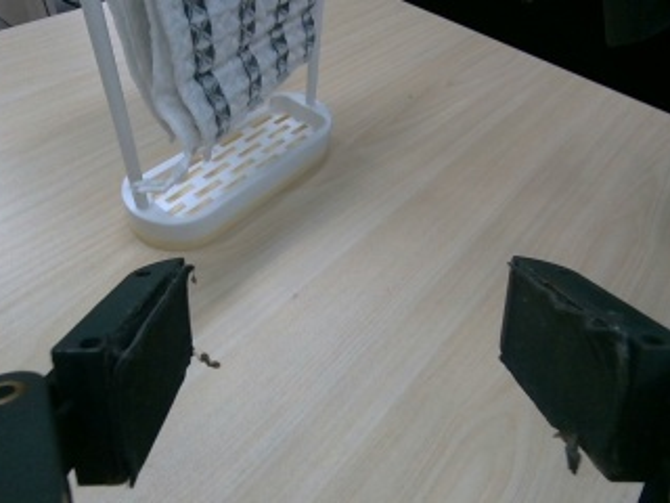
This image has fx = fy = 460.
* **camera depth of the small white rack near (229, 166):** 31.0 centimetres
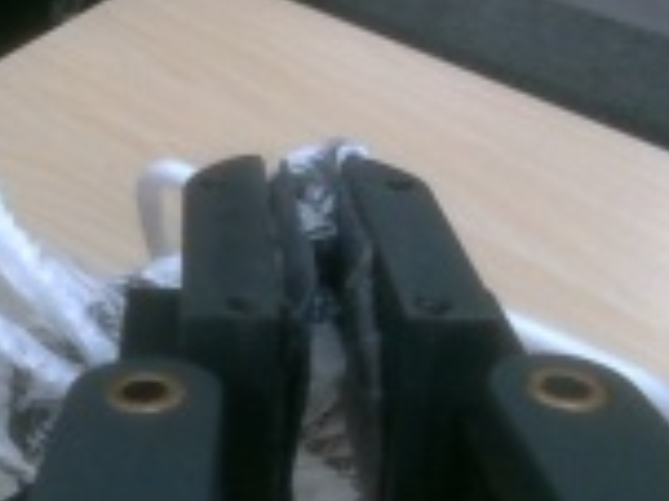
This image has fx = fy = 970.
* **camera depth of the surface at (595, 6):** 176.1 centimetres
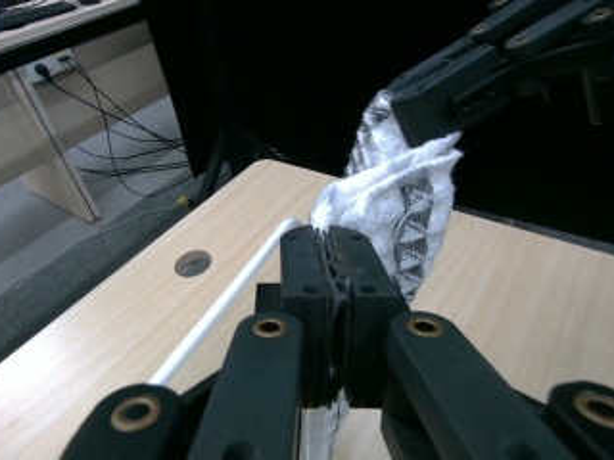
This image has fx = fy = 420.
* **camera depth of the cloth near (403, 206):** 13.9 centimetres
